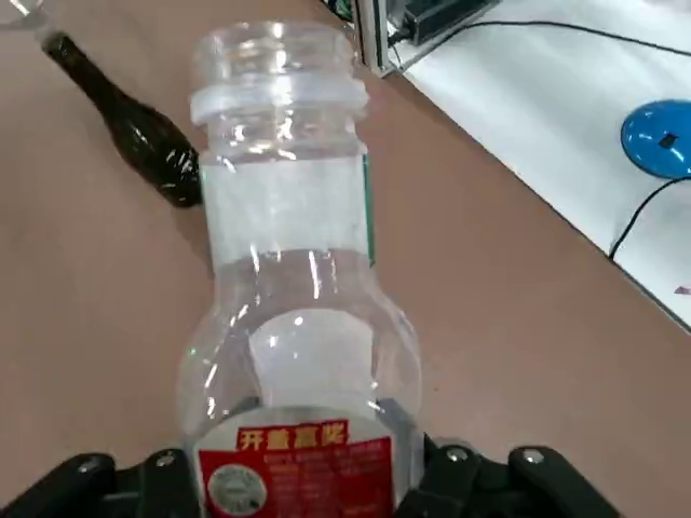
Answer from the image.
Q: the drink seen at x=292, y=271 further than 0.2 m from cam
Yes or no?
A: No
Q: Tell me the distance from the camera to point x=651, y=78. I need it in m.
A: About 0.656 m.
Q: How far from the camera would you say point x=592, y=68 is, in m?
A: It's about 0.676 m away.
Q: Which is nearest the camera out of point x=531, y=256 and point x=524, y=75?
A: The nearer one is point x=531, y=256.
